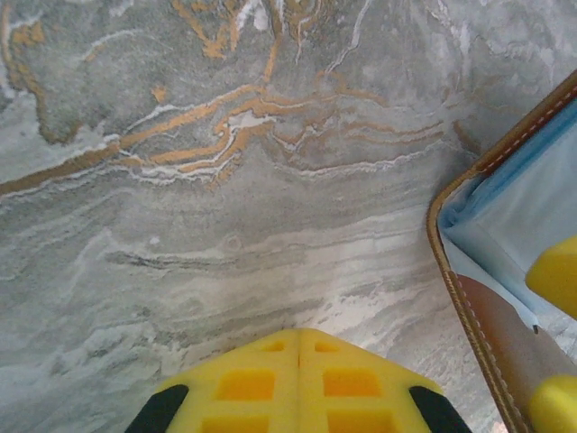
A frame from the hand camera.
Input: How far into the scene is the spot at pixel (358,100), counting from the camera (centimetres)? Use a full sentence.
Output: The spot at pixel (358,100) is at a depth of 9.5 cm.
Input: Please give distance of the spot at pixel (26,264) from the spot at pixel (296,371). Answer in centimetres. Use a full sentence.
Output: The distance of the spot at pixel (26,264) from the spot at pixel (296,371) is about 5.1 cm.
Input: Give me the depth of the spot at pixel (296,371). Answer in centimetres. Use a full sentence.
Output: The spot at pixel (296,371) lies at roughly 6.7 cm from the camera.
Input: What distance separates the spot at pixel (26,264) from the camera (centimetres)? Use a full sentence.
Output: The camera is separated from the spot at pixel (26,264) by 6.0 cm.
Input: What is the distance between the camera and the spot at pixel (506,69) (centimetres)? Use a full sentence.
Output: The camera is separated from the spot at pixel (506,69) by 13.2 cm.
